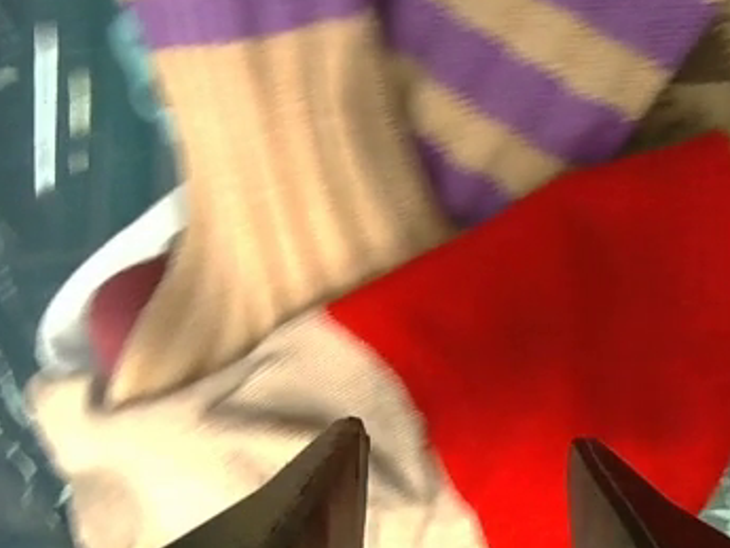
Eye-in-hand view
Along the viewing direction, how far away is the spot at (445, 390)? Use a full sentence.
The spot at (445, 390) is at a depth of 6.0 in.
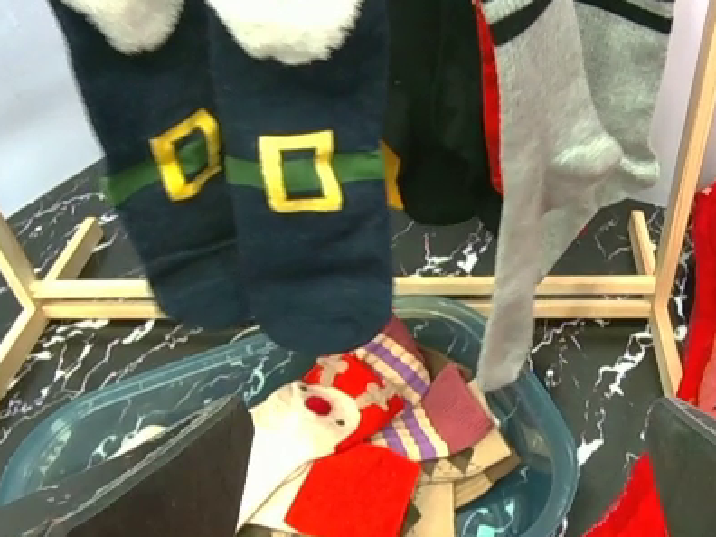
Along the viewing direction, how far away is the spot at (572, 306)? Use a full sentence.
The spot at (572, 306) is at a depth of 25.1 in.
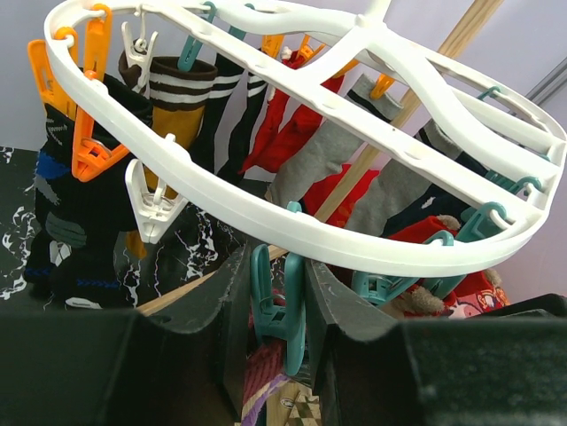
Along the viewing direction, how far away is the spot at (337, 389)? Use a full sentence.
The spot at (337, 389) is at a depth of 2.6 in.
